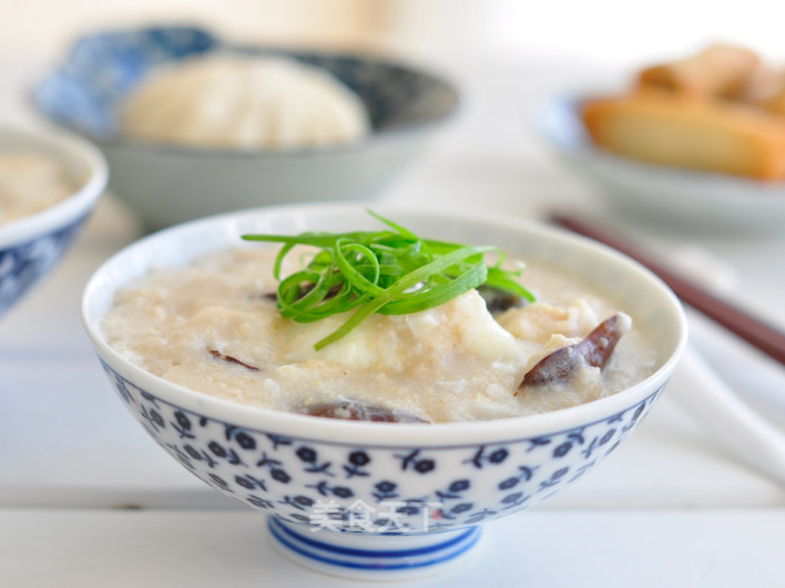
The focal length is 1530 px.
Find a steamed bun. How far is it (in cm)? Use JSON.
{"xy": [244, 105], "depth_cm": 48.0}
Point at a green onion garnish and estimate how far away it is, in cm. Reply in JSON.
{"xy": [380, 274], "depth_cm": 31.8}
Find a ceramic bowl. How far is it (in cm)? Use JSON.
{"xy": [384, 462], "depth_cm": 27.5}
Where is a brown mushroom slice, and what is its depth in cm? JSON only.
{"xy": [359, 412], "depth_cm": 28.7}
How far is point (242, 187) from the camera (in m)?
0.454
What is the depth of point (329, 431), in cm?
27.2
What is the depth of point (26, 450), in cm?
35.9
